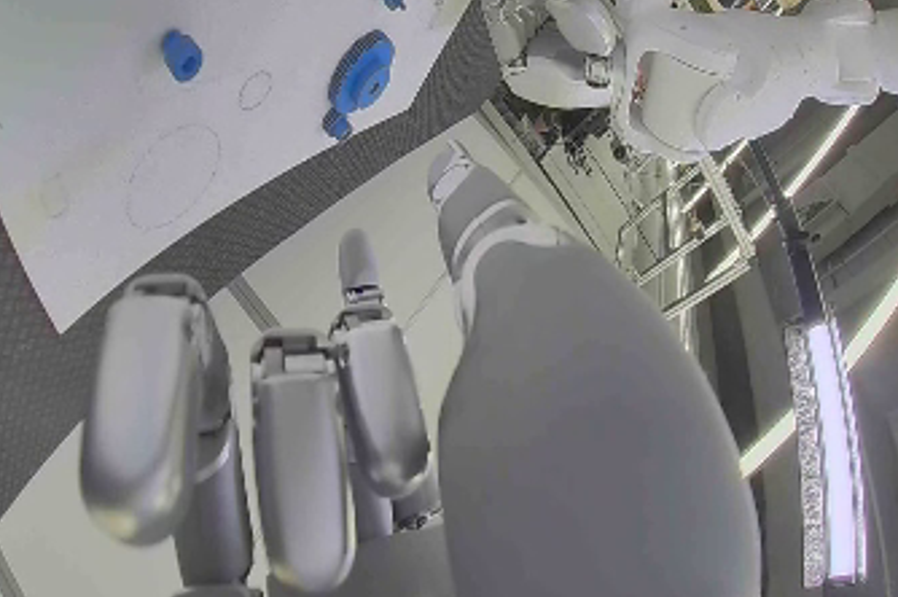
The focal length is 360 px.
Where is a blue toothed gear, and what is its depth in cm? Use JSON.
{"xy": [364, 71], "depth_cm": 25.1}
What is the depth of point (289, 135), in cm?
25.2
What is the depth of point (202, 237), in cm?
24.3
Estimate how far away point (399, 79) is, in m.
0.346
